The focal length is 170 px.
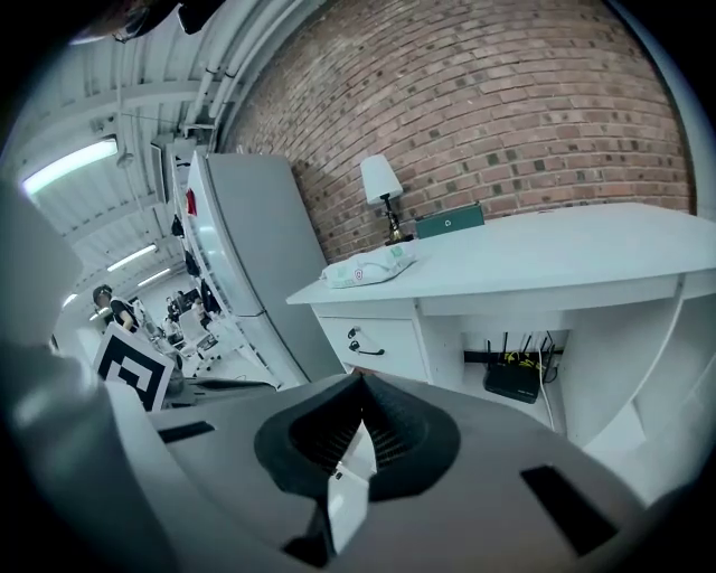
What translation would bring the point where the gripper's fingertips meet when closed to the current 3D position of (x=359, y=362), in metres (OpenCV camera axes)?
(0.001, 0.185, 0.395)

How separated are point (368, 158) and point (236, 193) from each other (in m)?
0.657

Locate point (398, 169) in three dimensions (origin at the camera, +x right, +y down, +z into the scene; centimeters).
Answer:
(17.6, -55.5, 70.1)

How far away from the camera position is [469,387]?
0.713 m

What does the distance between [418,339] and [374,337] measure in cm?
11.7

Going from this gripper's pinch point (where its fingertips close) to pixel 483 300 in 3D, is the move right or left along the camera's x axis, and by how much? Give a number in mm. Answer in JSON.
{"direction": "right", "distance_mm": 207}

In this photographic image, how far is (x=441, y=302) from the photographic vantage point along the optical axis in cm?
28.8

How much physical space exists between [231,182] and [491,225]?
1.138 m

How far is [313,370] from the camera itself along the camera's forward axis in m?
0.948

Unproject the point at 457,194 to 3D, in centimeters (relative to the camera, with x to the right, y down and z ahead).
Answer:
(41.3, -39.9, 62.4)

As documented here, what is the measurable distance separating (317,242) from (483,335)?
3.665 feet

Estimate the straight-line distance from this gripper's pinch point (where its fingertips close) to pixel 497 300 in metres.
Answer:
0.256

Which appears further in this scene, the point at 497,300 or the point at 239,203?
the point at 239,203

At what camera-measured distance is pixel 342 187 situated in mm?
892

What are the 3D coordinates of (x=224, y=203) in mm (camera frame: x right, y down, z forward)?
(-646, -390, 617)

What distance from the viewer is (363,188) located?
83.8 centimetres

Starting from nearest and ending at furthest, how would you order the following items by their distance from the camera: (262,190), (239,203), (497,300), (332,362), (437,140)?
(497,300) < (437,140) < (239,203) < (262,190) < (332,362)

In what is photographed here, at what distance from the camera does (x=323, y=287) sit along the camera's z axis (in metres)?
0.448

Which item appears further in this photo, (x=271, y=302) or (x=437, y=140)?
(x=271, y=302)

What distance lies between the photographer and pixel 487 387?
64.2cm

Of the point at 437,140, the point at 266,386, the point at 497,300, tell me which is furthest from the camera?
the point at 437,140

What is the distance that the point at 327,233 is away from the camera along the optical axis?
109.6cm

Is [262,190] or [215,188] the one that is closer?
[215,188]

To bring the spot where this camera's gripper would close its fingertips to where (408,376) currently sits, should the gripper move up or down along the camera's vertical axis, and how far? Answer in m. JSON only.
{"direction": "down", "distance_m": 0.183}

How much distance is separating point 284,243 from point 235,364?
2.123 metres

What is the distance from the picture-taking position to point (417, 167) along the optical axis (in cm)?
65.5
